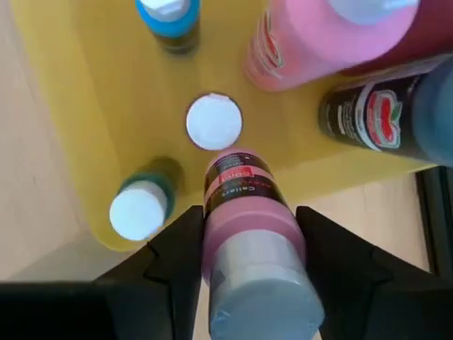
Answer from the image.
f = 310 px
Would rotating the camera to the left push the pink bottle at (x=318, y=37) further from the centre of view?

Yes

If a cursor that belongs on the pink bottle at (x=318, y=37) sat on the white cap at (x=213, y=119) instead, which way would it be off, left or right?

Left

